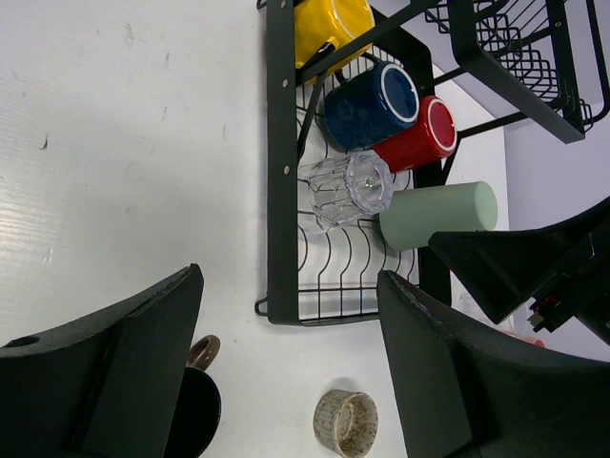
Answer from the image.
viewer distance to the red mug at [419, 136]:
47.1 centimetres.
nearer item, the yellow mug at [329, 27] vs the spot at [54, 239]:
The spot at [54, 239].
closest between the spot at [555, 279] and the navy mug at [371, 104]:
The spot at [555, 279].
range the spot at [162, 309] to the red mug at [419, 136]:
43.2 centimetres.
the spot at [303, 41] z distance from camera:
39.3 centimetres.
